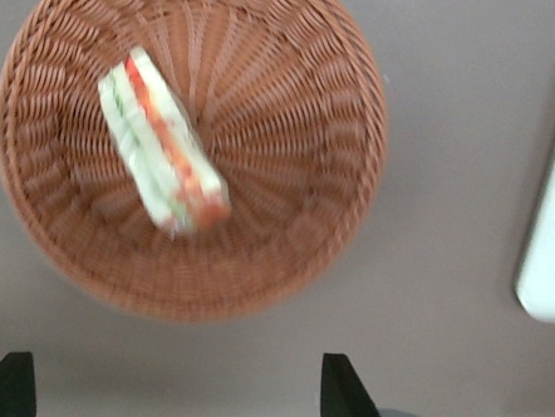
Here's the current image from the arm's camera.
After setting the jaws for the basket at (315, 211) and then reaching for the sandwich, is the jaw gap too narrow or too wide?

too wide

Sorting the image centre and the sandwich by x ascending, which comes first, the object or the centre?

the object

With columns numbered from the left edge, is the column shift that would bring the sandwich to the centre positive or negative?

positive

